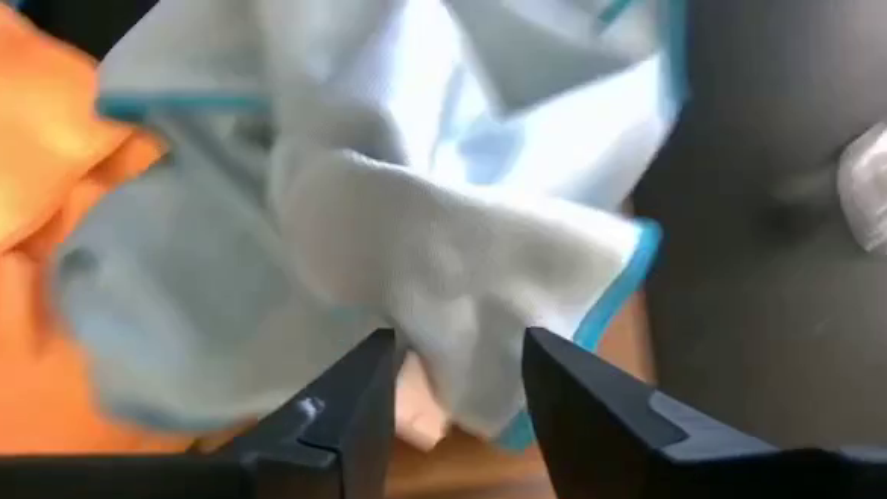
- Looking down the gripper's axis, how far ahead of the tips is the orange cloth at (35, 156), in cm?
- About 15.5 cm along the axis.
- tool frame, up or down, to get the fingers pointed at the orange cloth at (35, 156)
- You'd move up.
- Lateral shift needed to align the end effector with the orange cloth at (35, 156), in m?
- 0.207 m to the left, approximately.
